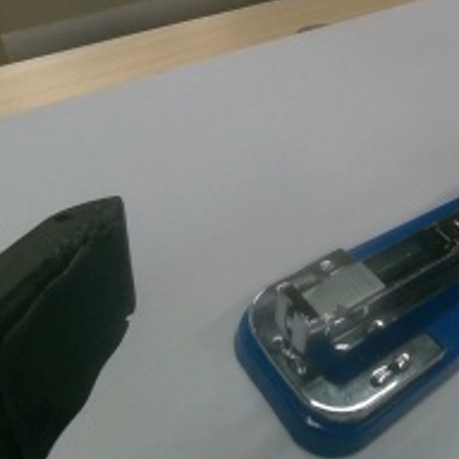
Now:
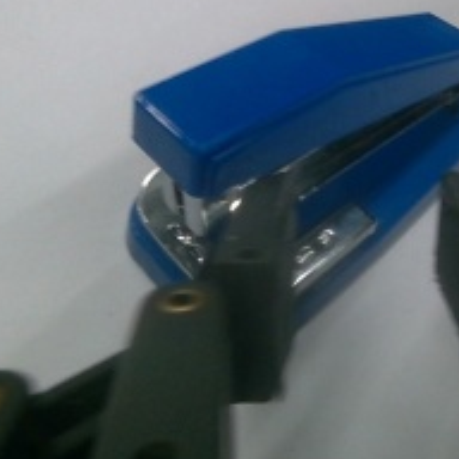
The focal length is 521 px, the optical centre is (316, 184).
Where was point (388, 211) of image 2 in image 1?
[456, 340]
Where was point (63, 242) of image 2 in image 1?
[182, 343]
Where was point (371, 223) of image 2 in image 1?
[440, 351]
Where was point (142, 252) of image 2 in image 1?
[247, 355]
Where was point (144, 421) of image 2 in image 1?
on the gripper
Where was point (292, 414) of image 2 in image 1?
out of view
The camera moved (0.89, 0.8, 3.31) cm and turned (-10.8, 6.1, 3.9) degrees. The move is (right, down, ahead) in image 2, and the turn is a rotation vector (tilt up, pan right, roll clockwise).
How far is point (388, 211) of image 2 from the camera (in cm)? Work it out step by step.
Same point in image 1: (456, 340)
Lens distortion: small
Without the rotation = (456, 340) rotated by (10.8, -6.1, -3.9) degrees = (400, 228)
Parallax in y = 228 − 211 = 17 px
Pixels from centre = 228 − 184 = 44 px
Depth = (focal length × move down − pixels from centre × move ahead) / parallax = (521 × 0.8 − 44 × 3.31) / 17 = (416.8 − 145.64) / 17 = 271.16 / 17 = 16.0 cm
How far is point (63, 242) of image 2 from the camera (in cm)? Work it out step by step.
Same point in image 1: (182, 343)
Lens distortion: small
Without the rotation = (182, 343) rotated by (10.8, -6.1, -3.9) degrees = (136, 254)
Parallax in x = 136 − 63 = 73 px
Pixels from centre = 136 − 316 = -180 px
Depth = (focal length × move right − pixels from centre × move ahead) / parallax = (521 × 0.89 − (-180) × 3.31) / 73 = (463.69 − (-595.8)) / 73 = 1059.49 / 73 = 14.5 cm
